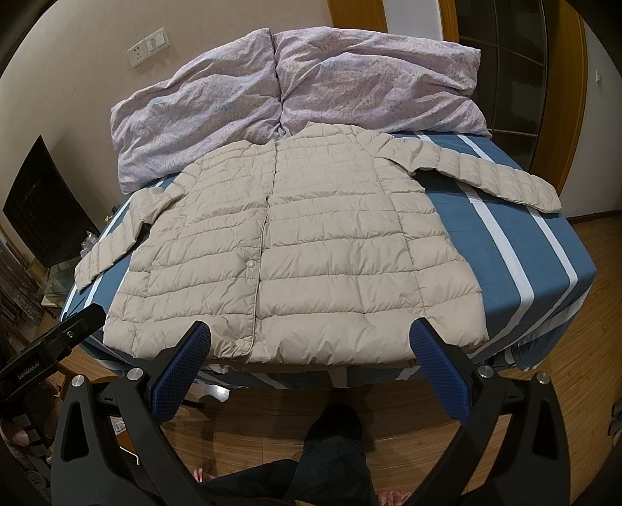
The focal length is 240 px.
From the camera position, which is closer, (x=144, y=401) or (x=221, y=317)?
(x=144, y=401)

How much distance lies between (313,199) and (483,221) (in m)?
0.270

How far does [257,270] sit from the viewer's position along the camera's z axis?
28.4 cm

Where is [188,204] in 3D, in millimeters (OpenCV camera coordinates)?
(-254, -103, 449)

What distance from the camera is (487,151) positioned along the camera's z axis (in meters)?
0.439

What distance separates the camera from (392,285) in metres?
0.240

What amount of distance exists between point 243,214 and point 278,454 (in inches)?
36.77

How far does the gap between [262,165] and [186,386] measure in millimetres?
479

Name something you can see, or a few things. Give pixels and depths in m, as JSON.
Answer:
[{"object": "lilac crumpled duvet", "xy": [296, 89], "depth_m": 0.531}, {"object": "beige quilted puffer jacket", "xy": [296, 249], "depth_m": 0.288}]

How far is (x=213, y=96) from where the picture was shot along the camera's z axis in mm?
518

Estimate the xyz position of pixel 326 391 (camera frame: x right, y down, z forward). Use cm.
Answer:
(6.7, 56.2, 85.7)

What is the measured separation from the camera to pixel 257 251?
0.977ft

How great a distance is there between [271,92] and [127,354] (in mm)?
695

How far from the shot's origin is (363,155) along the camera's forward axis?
1.460ft

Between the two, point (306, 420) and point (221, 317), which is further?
point (306, 420)

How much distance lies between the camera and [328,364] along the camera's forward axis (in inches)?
8.36

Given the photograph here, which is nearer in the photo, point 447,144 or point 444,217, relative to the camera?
point 444,217

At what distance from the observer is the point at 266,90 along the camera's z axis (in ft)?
1.793
